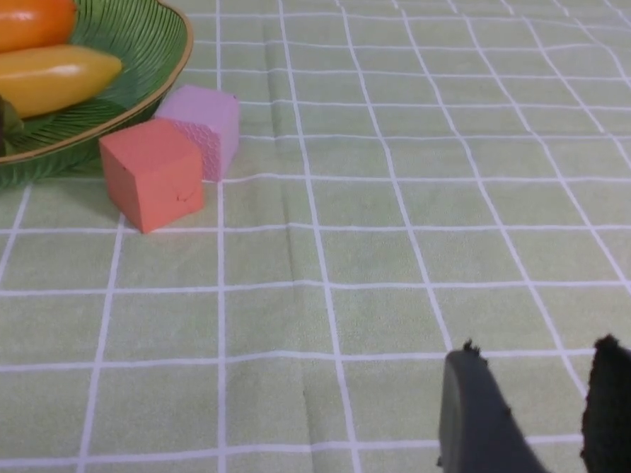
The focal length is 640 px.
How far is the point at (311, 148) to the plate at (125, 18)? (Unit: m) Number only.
0.162
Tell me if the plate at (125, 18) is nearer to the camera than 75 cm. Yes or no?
yes
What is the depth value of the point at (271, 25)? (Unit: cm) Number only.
47.8
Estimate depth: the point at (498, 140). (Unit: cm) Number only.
39.6
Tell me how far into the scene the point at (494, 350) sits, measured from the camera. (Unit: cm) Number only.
27.9
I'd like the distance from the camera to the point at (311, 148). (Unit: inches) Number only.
14.6
